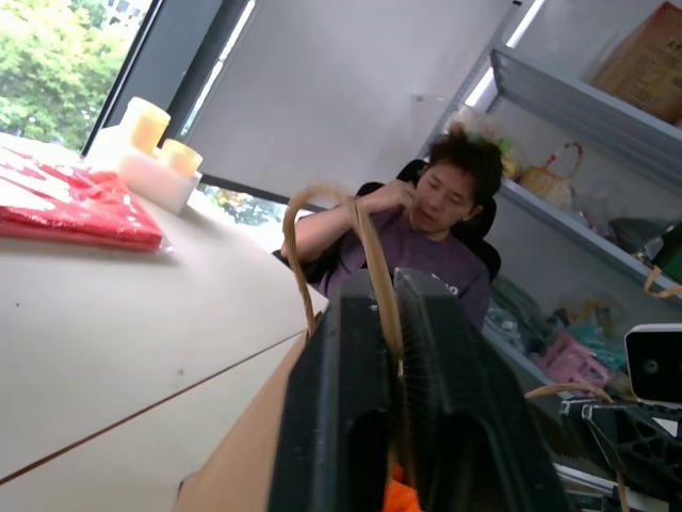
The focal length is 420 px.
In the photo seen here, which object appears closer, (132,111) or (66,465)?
(66,465)

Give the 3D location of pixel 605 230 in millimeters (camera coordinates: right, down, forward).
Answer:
(906, -88, 1418)

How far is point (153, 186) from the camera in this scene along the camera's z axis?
0.596 meters

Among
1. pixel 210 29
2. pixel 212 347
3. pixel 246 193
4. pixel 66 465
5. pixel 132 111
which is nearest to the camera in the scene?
pixel 66 465

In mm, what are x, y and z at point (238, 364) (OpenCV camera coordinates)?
(-104, 109, 421)

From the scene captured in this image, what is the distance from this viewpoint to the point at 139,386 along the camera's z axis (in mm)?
316

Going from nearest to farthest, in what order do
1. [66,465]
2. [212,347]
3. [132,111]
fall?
1. [66,465]
2. [212,347]
3. [132,111]

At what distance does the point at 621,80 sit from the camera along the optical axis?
1.346 meters

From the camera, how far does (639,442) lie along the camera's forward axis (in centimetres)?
16.4

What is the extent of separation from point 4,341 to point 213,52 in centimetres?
79.2

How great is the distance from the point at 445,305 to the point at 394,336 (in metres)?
0.011

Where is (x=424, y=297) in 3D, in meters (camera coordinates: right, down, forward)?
(0.015, 0.007, 0.073)

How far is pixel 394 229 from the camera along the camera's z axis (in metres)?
1.078

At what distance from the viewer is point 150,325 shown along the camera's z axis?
0.386 meters

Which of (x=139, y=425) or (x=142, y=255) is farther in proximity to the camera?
(x=142, y=255)

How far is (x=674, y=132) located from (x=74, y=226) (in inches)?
58.84

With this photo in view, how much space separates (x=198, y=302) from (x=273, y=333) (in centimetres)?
9.6

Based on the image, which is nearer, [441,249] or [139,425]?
[139,425]

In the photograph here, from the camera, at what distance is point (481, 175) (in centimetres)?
93.2

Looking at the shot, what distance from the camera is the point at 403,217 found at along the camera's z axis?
108.2 centimetres

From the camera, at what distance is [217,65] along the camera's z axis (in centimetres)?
91.5

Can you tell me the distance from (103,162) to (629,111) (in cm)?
141.1

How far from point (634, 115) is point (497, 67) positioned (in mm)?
545
